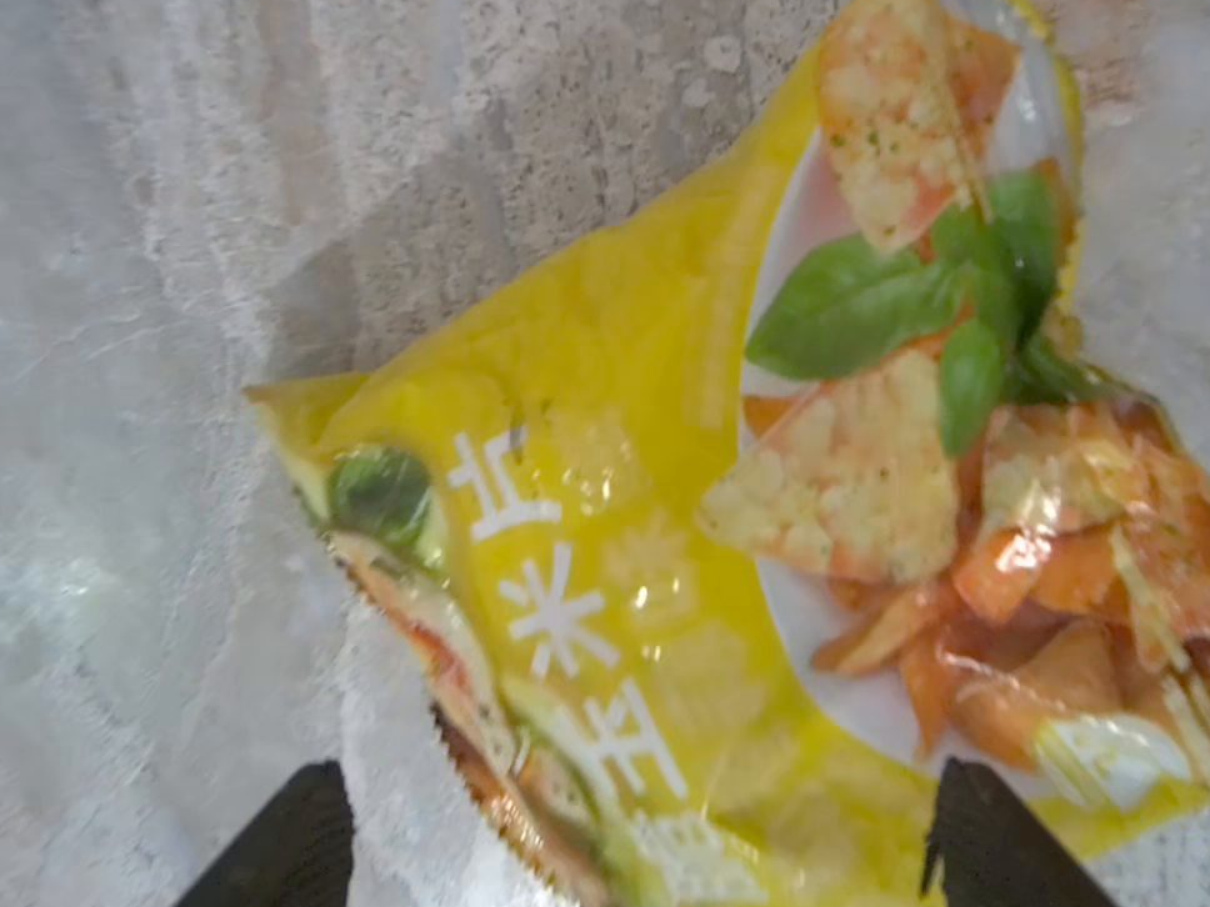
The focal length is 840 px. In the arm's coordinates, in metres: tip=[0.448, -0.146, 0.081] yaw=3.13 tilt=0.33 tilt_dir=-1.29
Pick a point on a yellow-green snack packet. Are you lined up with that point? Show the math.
Yellow-green snack packet: at (650, 565)
Spot straight below the gripper: (639, 724)
Offset right in the image ≈ 0.002 m
Offset up in the image ≈ 0.021 m
Image right, in the arm's axes = (cos(yaw), sin(yaw)) = (cos(3.13), sin(3.13)) = (-1.000, 0.012)
Image up, in the arm's axes = (-sin(yaw), cos(yaw)) = (-0.012, -1.000)
Move = offset right * image right + offset up * image up = 0.002 * (-1.000, 0.012) + 0.021 * (-0.012, -1.000) = (-0.002, -0.021) m
Goal = tip + move = (0.448, -0.146) + (-0.002, -0.021) = (0.446, -0.167) m
Distance to move = sqrt((-0.002)^2 + (-0.021)^2) = 0.021 m
Lined up (within 0.02 m)? 0.021 >= 0.02, so no
